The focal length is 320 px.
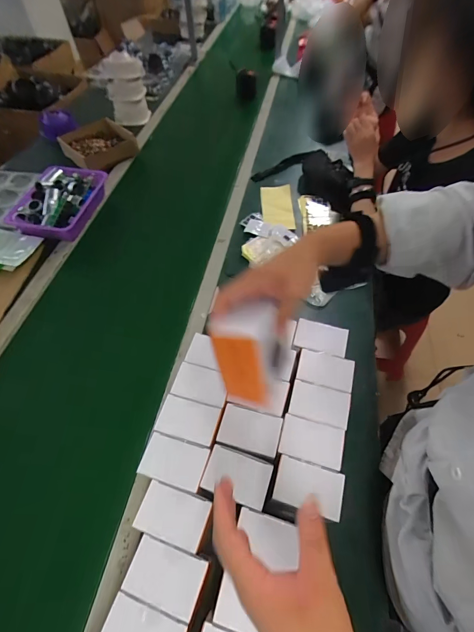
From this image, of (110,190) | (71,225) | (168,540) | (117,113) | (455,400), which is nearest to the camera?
(455,400)

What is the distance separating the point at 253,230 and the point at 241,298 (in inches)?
23.80

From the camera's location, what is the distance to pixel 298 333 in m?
0.615

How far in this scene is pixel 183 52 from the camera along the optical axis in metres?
1.631

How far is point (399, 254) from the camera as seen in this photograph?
1.249 feet

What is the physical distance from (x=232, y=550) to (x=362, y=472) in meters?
0.415

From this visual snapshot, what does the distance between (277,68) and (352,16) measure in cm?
45.7

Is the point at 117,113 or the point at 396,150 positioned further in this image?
the point at 117,113

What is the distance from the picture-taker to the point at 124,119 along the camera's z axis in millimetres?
1330

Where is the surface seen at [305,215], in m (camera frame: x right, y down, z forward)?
(0.213, -0.312, 0.981)

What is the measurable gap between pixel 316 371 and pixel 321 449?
0.133 metres

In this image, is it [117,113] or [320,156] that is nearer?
[320,156]

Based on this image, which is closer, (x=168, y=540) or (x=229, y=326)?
(x=229, y=326)

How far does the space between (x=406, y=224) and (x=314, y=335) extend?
0.290 meters

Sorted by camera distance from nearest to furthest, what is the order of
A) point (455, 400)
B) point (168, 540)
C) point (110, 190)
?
point (455, 400) → point (168, 540) → point (110, 190)

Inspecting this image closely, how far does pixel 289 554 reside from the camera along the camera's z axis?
0.441 m

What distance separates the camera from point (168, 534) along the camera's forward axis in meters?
0.454

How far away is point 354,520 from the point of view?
1.841ft

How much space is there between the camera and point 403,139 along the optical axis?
92.6cm

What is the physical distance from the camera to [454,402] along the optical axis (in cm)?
35.6

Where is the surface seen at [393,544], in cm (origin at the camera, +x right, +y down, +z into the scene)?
(21.4, 31.0, 43.8)

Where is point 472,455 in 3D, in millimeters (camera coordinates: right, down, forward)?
(214, 126, 289)

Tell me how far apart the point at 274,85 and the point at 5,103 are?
54.64 inches
